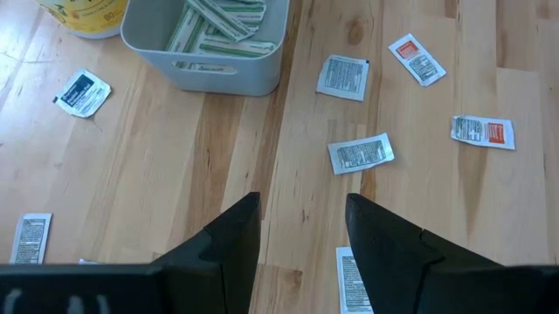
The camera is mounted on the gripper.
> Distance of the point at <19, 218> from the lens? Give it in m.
The camera is 0.281 meters from the point at <19, 218>.
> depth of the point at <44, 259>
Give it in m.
About 0.271 meters from the camera.
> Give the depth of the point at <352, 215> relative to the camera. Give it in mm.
Around 98 millimeters.
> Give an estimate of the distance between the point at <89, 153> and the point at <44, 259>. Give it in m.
Approximately 0.110 meters.
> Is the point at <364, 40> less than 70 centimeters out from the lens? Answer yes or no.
Yes.
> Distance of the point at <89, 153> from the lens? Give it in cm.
29.6 centimeters, roughly.
